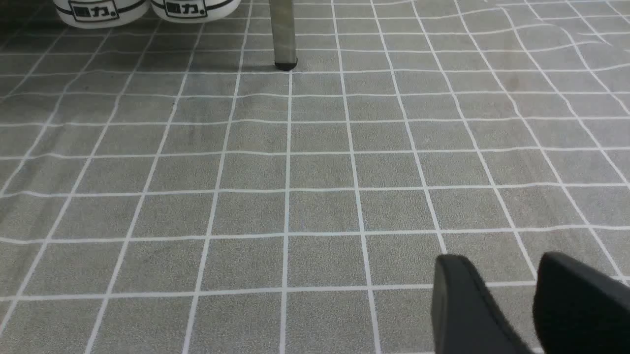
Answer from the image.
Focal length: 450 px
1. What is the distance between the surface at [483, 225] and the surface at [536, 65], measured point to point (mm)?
232 millimeters
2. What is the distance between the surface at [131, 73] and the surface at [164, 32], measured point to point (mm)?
85 millimeters
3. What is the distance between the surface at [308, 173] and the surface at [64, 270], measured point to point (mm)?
163 millimeters
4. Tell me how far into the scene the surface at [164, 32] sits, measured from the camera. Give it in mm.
474 millimeters
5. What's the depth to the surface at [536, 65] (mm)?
438 millimeters
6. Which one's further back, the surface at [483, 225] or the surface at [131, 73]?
the surface at [131, 73]
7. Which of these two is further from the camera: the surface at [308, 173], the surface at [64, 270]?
the surface at [308, 173]
